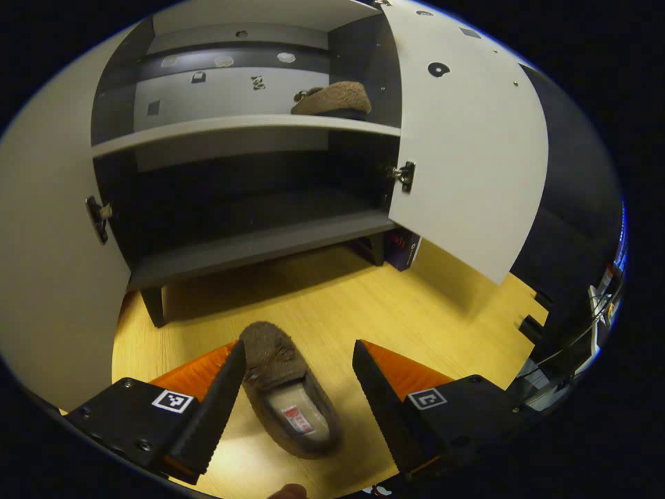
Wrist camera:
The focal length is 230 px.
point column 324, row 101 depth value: 0.28 m
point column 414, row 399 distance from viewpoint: 0.07 m
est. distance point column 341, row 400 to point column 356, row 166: 0.51 m
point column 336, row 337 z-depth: 0.30 m
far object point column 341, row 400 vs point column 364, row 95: point column 364, row 95
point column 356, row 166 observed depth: 0.48 m
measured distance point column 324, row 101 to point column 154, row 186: 0.41 m
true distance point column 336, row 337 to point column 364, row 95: 0.41 m
